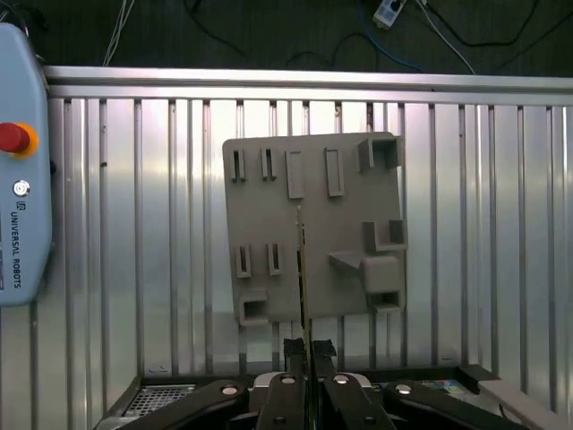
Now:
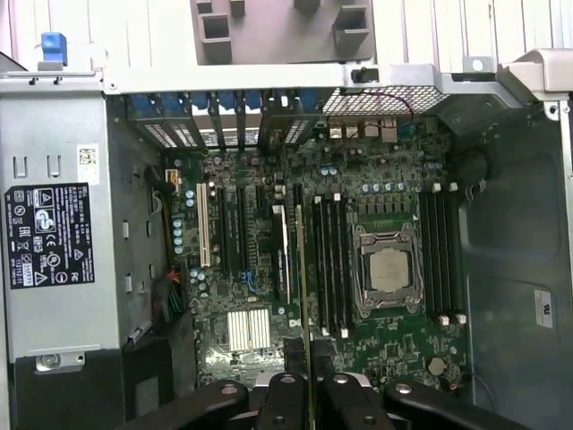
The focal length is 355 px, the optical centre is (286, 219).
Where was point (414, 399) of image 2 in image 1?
on the gripper
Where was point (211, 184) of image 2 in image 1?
out of view
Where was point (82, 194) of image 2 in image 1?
out of view
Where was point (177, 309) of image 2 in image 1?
out of view
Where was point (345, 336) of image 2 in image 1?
out of view
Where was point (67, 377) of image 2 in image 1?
out of view
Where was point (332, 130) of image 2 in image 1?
hidden
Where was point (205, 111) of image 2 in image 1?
out of view
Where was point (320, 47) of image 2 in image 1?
[352, 302]
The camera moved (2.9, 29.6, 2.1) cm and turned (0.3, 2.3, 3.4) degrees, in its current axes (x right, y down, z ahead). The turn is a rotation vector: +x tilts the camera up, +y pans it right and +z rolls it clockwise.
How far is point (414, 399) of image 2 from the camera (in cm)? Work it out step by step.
Same point in image 1: it moves with the camera, so can't triangulate
Estimated depth ≈ 10.4 cm
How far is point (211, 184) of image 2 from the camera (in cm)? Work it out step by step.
Same point in image 1: out of view, so can't triangulate
Estimated depth ≈ 36.7 cm
